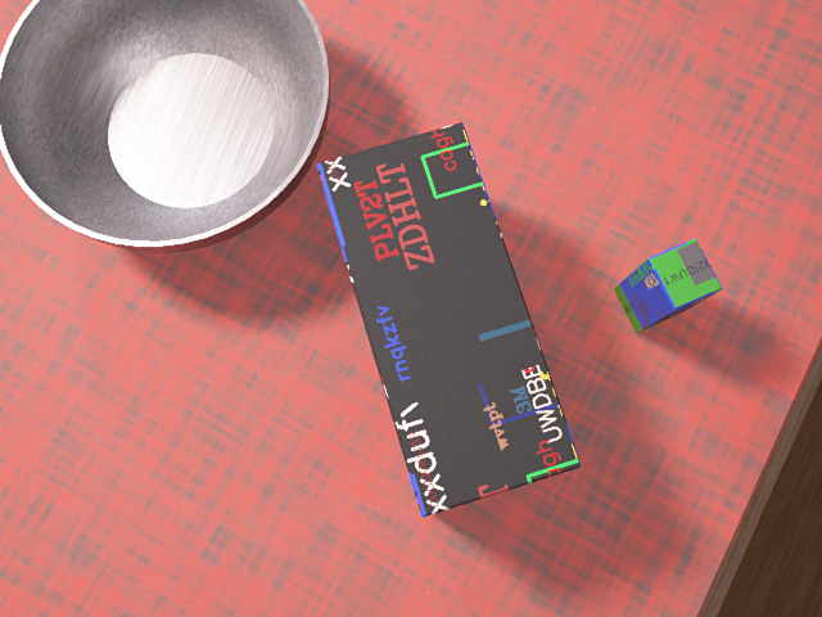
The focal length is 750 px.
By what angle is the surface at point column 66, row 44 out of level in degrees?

58°

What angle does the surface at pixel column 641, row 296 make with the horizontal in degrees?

90°

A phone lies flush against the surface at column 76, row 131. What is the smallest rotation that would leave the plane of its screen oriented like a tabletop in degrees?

37°

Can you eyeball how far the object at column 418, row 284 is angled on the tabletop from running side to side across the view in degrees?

73°

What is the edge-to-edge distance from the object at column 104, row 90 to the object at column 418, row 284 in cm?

1 cm

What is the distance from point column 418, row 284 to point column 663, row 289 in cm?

10 cm

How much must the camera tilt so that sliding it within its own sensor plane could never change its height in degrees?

12°

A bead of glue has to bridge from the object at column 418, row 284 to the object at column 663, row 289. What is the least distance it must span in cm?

6 cm

